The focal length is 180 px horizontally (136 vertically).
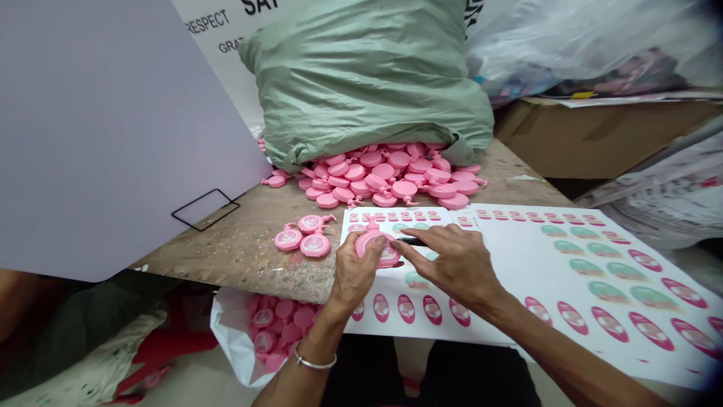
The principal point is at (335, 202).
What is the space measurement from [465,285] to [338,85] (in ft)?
2.148

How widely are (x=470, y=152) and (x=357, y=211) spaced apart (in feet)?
1.279

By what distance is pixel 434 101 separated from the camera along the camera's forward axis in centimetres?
49.1

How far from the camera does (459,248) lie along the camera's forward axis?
0.194 metres

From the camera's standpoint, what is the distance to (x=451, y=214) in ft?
1.452

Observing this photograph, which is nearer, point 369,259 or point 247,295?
point 369,259

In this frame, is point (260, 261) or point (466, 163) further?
point (466, 163)

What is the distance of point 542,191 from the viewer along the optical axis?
468mm

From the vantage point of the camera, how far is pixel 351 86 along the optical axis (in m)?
0.491

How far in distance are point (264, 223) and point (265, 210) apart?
6.8cm

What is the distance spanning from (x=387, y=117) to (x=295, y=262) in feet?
1.851

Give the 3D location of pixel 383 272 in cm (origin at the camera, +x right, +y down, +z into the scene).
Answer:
(9.4, 18.3, 34.7)

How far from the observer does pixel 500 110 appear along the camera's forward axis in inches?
27.77

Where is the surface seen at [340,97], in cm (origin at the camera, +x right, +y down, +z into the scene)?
(1.3, -40.3, 50.8)

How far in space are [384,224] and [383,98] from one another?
1.512 feet

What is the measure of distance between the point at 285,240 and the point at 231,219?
0.819ft

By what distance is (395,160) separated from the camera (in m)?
0.534

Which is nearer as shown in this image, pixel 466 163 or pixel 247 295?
pixel 466 163

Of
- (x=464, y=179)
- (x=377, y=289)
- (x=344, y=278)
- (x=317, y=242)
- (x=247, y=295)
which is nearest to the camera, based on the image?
(x=344, y=278)

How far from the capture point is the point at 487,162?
0.602 metres

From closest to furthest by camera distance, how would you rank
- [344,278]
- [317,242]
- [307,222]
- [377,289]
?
[344,278]
[377,289]
[317,242]
[307,222]

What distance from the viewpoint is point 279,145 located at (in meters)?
0.607

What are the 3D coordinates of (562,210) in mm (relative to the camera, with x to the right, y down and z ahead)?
(532, 24, 411)
